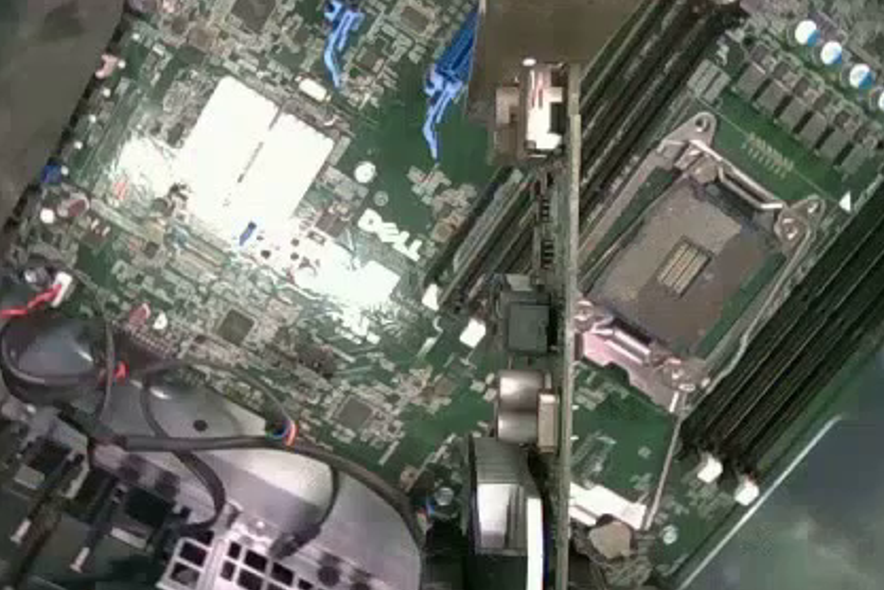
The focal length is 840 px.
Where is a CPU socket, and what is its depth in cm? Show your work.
Position in the image: (670, 274)
Edge pixels: (605, 364), (752, 177)
Size in the image = √((752 − 605)² + (364 − 177)²) = 238 px
Physical size ≈ 9.7 cm
Distance = focal length × physical size ÷ size in the image = 840 × 9.7 ÷ 238 = 34.2 cm
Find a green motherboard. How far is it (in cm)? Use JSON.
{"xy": [238, 158], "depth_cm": 33.4}
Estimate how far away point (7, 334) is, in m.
0.326
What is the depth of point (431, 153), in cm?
33.7
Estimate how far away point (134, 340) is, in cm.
33.9
